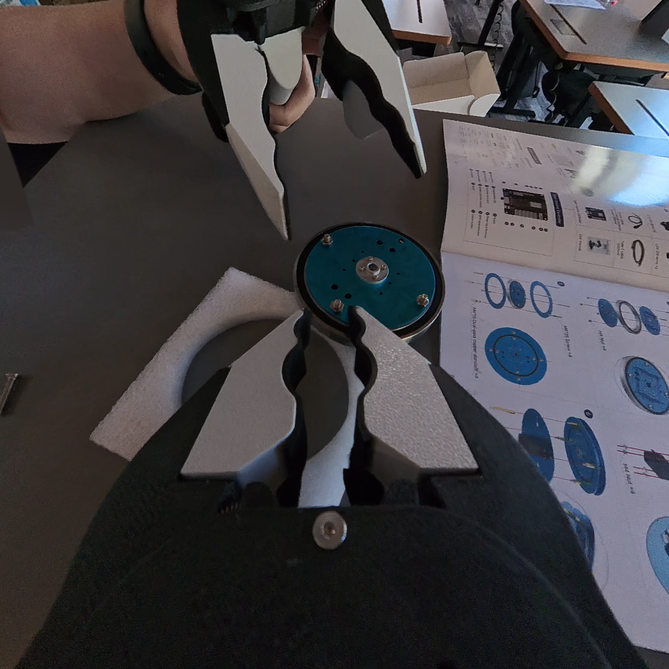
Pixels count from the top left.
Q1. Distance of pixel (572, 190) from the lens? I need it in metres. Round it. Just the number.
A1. 0.25

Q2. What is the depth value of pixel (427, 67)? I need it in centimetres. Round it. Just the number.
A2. 107

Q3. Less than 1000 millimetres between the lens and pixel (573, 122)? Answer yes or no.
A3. No

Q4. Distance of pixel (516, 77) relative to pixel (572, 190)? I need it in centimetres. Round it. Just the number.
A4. 366

